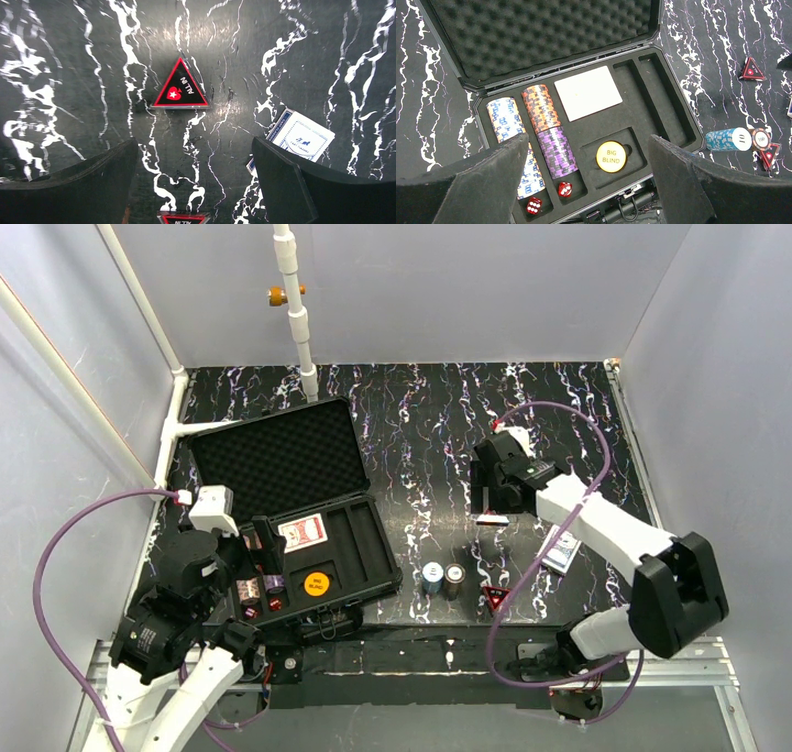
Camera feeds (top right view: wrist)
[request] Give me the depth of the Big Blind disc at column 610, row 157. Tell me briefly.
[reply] 32.3cm or so.
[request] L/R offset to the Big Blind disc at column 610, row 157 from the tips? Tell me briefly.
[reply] About 3.5cm to the right, I think.
